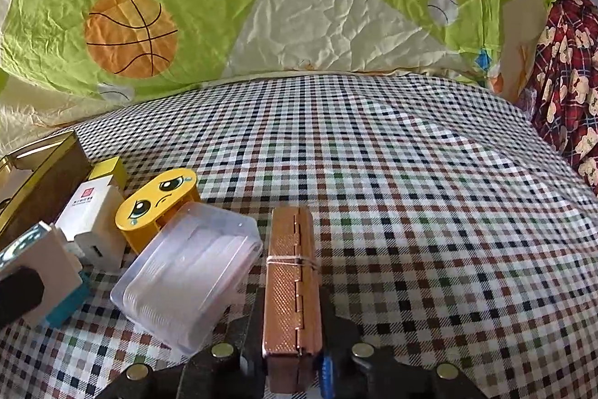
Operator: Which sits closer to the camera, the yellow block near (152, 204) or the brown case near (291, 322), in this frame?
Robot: The brown case
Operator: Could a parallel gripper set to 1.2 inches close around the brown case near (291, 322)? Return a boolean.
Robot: True
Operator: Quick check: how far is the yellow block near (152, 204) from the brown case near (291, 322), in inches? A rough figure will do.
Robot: Approx. 5 inches
